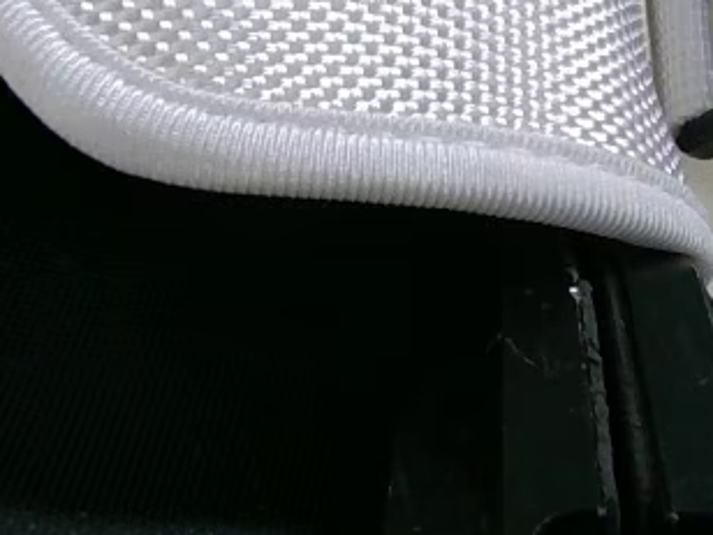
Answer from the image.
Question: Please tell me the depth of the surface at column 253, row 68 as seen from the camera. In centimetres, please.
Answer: 6.4 centimetres.

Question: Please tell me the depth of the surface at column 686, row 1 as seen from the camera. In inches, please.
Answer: It's 4.0 inches away.

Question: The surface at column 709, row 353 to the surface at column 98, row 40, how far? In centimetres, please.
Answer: Estimated: 4.8 centimetres.

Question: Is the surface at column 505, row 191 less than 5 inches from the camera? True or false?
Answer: true

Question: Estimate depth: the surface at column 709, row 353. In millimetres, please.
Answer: Approximately 62 millimetres.

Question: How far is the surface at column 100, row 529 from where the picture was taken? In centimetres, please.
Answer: Around 8.2 centimetres.

